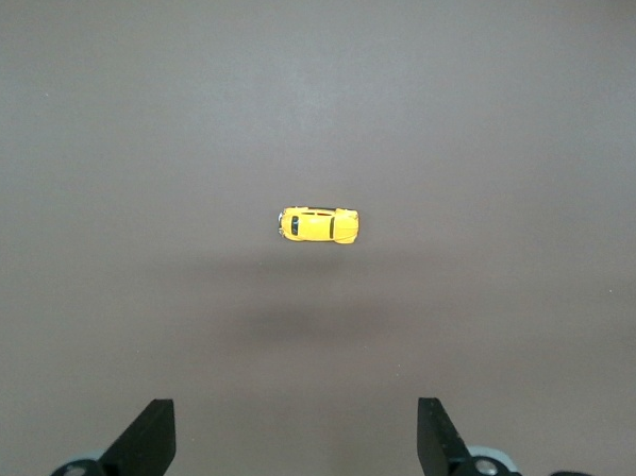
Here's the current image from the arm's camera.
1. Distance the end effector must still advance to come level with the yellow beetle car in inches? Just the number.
15.6
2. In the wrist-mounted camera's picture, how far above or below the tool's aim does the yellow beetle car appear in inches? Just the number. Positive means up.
2.4
